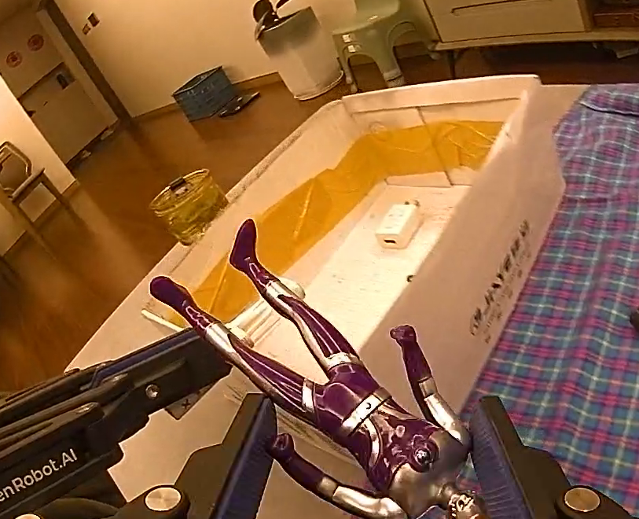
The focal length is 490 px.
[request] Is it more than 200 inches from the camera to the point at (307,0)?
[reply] No
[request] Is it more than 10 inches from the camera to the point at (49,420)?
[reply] No
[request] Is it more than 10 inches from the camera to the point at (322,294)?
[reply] Yes
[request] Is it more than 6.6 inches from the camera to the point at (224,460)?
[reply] No
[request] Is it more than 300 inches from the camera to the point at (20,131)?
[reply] No
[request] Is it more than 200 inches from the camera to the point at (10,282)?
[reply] No
